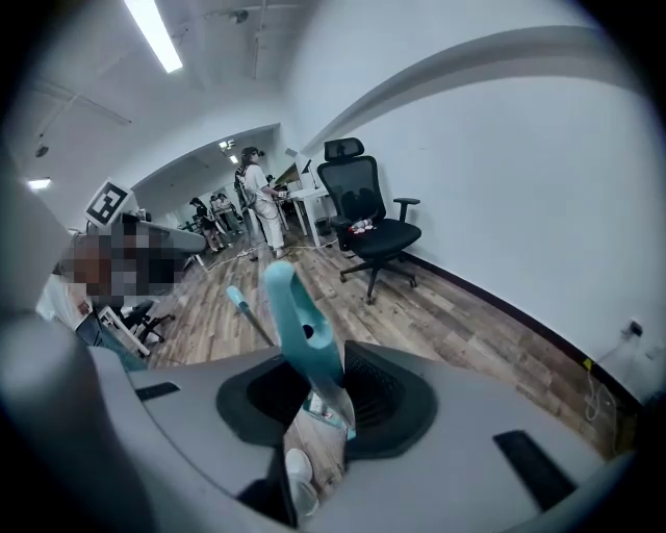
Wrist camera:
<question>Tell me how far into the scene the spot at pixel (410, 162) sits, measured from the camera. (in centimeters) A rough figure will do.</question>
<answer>Its depth is about 99 centimeters.</answer>
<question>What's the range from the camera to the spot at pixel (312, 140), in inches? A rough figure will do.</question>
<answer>Roughly 72 inches.</answer>
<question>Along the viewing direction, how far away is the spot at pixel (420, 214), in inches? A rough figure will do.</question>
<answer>That's 45 inches.</answer>
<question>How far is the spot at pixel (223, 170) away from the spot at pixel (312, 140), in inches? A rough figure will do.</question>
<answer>Around 174 inches.</answer>
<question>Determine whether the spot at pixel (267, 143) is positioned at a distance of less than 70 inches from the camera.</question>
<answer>Nope.</answer>
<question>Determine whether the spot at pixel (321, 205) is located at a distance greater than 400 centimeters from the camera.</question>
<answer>Nope.</answer>
